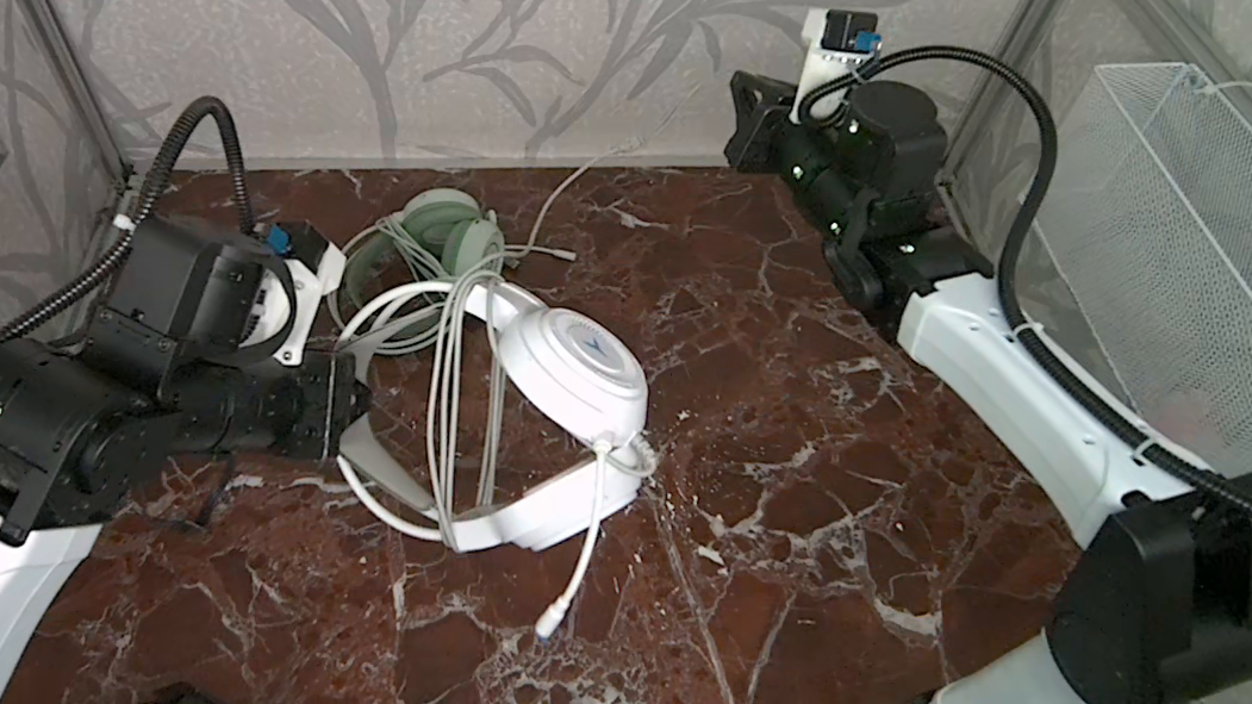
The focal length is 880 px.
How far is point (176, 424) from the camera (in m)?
0.427
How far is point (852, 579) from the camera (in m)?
0.874
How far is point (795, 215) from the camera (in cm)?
118.5
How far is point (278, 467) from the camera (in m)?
0.957
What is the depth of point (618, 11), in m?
1.094
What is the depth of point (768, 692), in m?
0.811
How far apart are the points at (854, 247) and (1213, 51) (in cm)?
49.0
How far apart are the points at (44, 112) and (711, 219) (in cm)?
87.2
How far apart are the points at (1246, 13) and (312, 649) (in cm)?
104.6
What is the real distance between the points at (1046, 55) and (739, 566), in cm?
73.7
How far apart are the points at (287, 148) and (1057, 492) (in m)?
1.034
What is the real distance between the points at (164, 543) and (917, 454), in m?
0.806
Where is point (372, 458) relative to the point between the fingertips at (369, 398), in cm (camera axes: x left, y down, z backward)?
-0.7, 3.4, 3.5
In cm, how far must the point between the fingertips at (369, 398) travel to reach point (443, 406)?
10.1
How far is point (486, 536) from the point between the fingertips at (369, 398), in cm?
14.3
